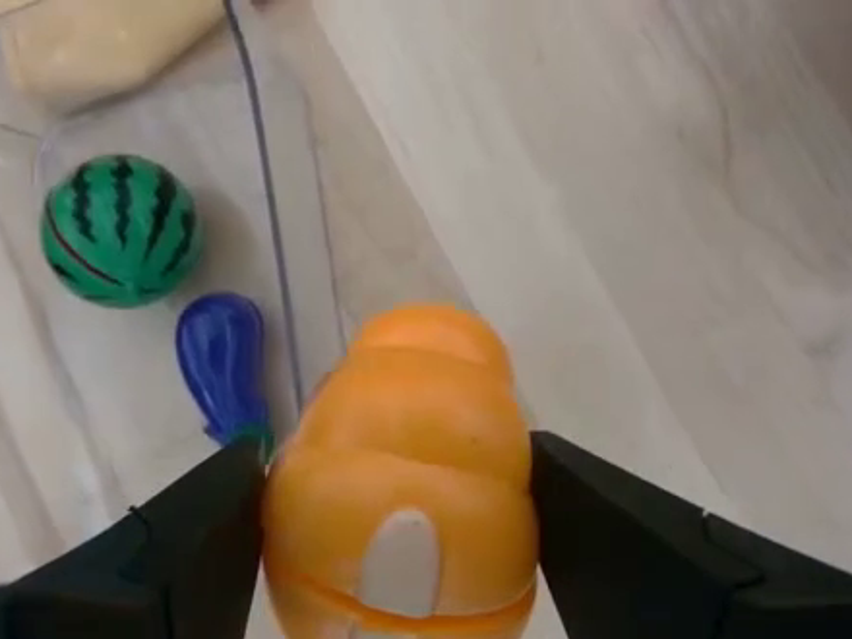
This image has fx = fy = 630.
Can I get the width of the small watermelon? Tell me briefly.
Looks like 58 mm.
